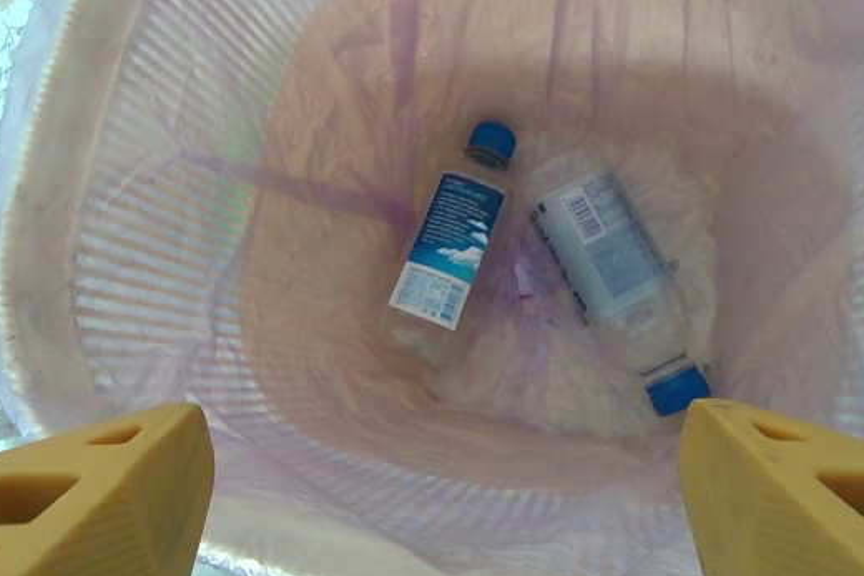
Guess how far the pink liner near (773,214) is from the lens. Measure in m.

0.305 m

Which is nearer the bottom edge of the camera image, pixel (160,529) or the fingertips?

pixel (160,529)

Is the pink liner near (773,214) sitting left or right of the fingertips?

right

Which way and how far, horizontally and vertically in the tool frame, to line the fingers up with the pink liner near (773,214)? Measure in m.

0.155 m to the right and 0.071 m down

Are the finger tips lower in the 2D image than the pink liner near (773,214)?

yes

